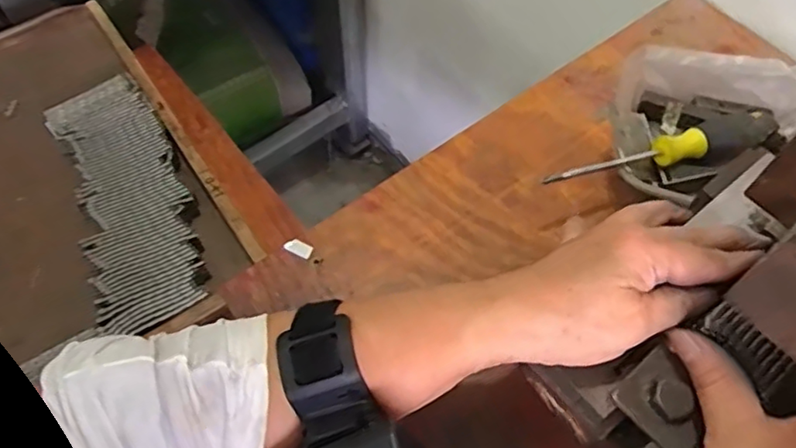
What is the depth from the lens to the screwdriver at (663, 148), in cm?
42.5
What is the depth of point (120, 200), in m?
0.52
